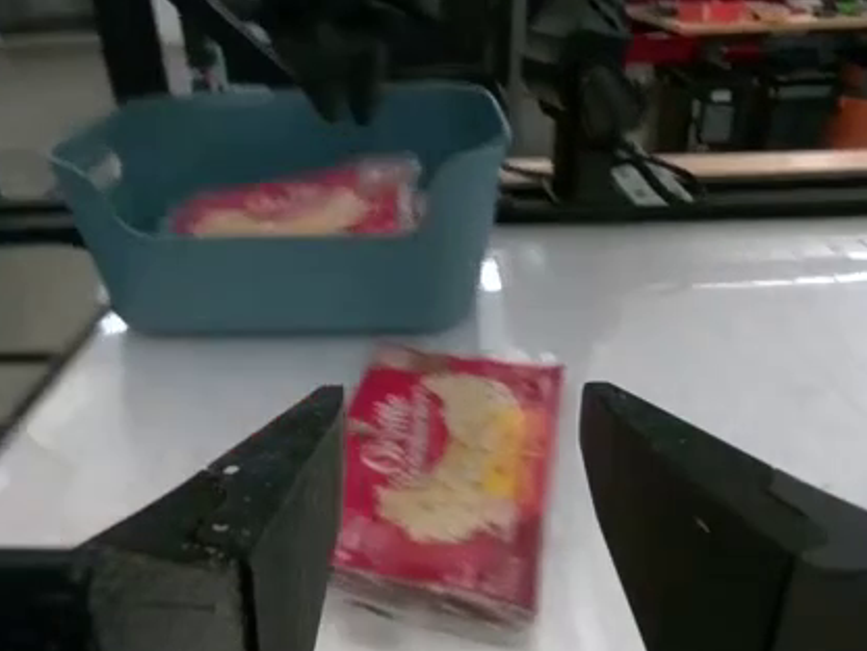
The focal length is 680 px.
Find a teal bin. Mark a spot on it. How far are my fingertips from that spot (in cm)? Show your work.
Where the fingertips would meet: at (461, 408), depth ≈ 10.9 cm
Teal bin: at (177, 146), depth ≈ 51.3 cm
Forward = object depth − fingertip depth = 51.3 − 10.9 = 40.4 cm
Right of the fingertips ≈ -17.7 cm
Down from the fingertips ≈ -13.1 cm
Straight-line distance = √(forward² + right² + down²) = √(40.4² + (-17.7)² + (-13.1)²) = 46.0 cm
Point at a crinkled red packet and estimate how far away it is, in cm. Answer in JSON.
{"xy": [450, 417], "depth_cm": 32.1}
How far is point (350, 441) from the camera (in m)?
0.311
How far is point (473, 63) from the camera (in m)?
2.503
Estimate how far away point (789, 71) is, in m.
2.573
